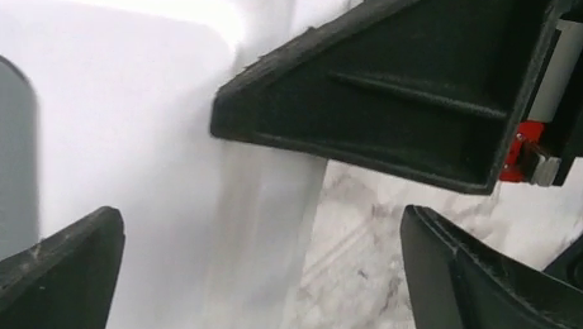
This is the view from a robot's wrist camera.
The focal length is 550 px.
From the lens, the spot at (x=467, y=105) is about 14.5 cm away.
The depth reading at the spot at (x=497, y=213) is 44.0 cm.
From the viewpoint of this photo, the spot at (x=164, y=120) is 17.1 cm away.
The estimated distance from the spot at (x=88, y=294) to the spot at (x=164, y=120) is 6.5 cm.
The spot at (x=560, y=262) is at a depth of 45.8 cm.
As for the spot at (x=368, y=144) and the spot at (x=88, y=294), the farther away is the spot at (x=368, y=144).
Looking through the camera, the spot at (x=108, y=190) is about 18.4 cm away.
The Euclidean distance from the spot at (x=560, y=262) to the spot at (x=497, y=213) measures 7.5 cm.
